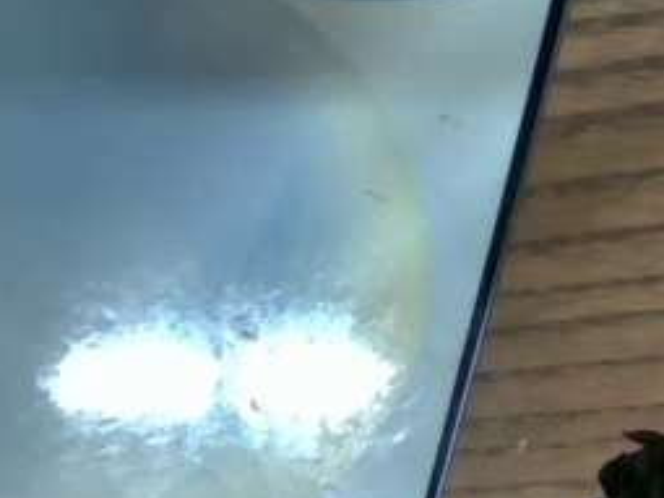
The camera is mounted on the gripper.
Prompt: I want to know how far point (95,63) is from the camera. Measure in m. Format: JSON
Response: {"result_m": 0.091}

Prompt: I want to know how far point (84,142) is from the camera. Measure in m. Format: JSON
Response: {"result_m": 0.095}

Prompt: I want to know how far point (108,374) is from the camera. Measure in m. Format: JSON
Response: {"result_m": 0.111}

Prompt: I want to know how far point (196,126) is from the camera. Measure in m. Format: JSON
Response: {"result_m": 0.097}

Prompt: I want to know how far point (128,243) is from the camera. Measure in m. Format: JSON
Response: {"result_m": 0.102}

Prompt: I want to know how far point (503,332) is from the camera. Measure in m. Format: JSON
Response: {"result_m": 0.131}

